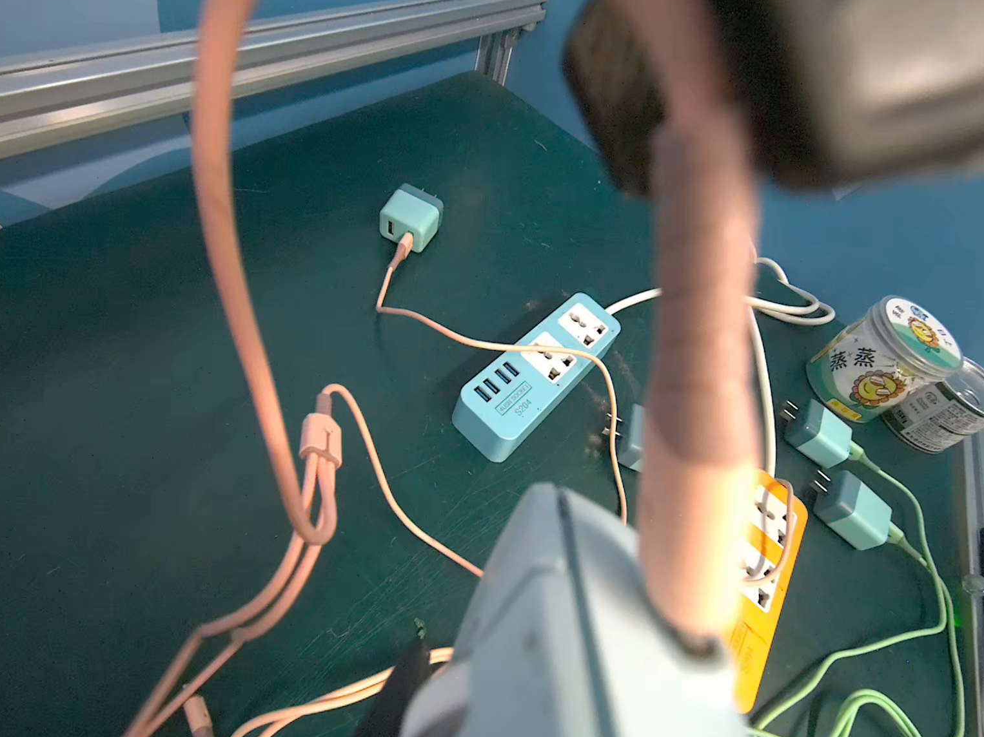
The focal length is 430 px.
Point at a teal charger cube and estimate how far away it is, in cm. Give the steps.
Pixel: (409, 220)
Endpoints: (399, 242), (423, 190)
Size in pixels = √((423 − 399)² + (242 − 190)²) = 57 px
Actual size ≈ 4.6 cm
Distance = focal length × actual size ÷ size in pixels = 430 × 4.6 ÷ 57 = 34.7 cm
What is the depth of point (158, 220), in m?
0.317
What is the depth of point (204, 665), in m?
0.202
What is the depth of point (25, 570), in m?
0.201
